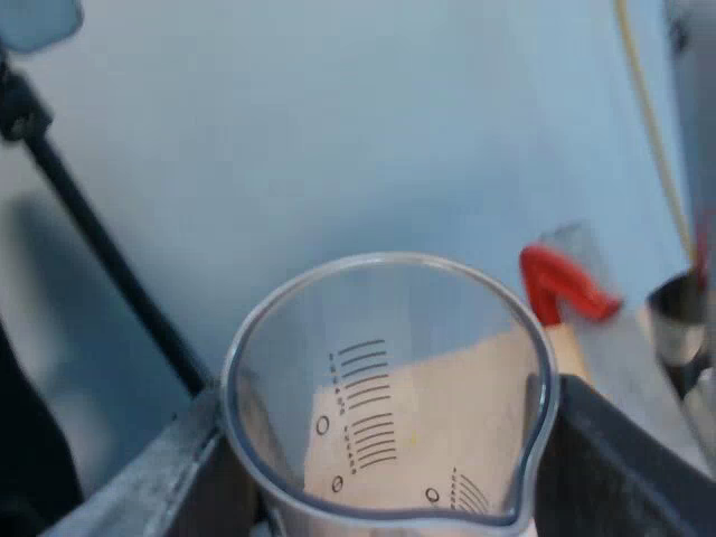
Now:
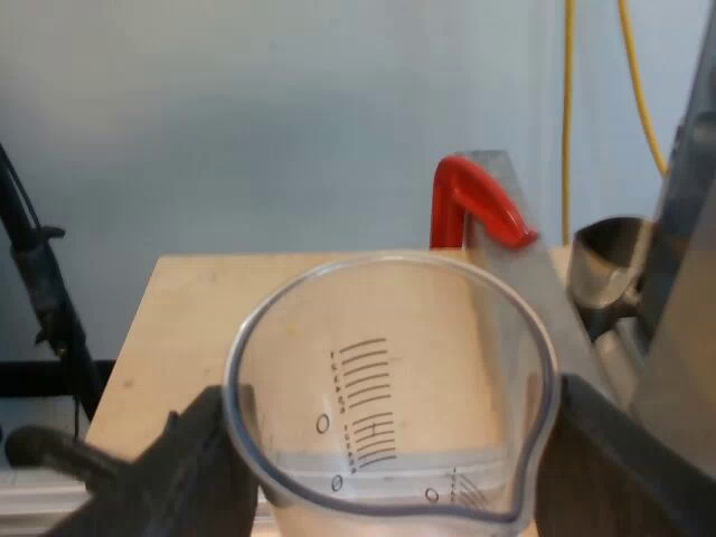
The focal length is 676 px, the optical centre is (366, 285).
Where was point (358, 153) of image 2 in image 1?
[467, 240]
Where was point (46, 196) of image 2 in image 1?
[217, 342]
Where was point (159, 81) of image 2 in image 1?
[284, 227]
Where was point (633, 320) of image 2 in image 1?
[711, 370]
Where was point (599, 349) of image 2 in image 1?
[688, 406]
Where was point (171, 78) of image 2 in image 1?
[294, 222]
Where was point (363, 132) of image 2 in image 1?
[466, 221]
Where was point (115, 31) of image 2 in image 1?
[242, 198]
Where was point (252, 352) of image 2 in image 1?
moved
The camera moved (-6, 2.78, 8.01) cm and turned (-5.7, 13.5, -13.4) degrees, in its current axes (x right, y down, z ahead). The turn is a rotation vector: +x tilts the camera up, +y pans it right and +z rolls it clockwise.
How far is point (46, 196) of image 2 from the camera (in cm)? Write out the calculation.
Match in image 1: (217, 342)
Lens distortion: small
Without the rotation = (217, 342) rotated by (5.7, -13.5, 13.4) degrees = (37, 218)
Shift in y = 218 - 196 = 22 px
Pixels from centre = 218 - 285 = -67 px
Depth = (focal length × move down - pixels from centre × move ahead) / shift = (676 × 2.78 - (-67) × 8.01) / 22 = (1879.28 - (-536.67)) / 22 = 2415.95 / 22 = 109.8 cm
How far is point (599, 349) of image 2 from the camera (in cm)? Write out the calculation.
Match in image 1: (688, 406)
Lens distortion: small
Without the rotation = (688, 406) rotated by (5.7, -13.5, 13.4) degrees = (482, 379)
Shift in x = 482 - 599 = -117 px
Pixels from centre = 482 - 366 = 116 px
Depth = (focal length × move right - pixels from centre × move ahead) / shift = (676 × (-6) - 116 × 8.01) / (-117) = (-4056 - 929.16) / (-117) = -4985.16 / (-117) = 42.6 cm
